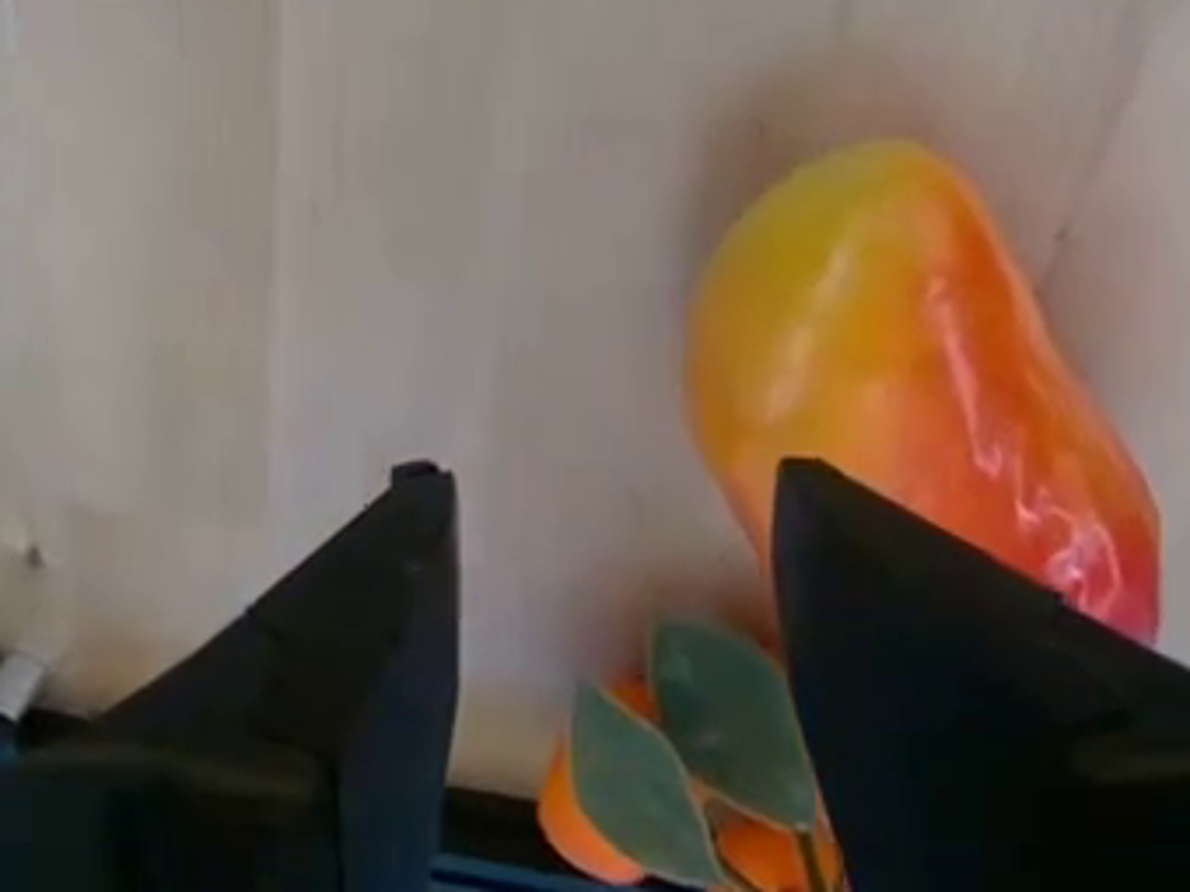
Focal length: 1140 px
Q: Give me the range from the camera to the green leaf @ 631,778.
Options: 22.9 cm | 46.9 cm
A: 22.9 cm
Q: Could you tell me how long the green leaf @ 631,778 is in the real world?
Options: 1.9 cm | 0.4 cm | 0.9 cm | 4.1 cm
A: 4.1 cm
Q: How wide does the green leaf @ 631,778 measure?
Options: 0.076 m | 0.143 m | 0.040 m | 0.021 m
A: 0.021 m
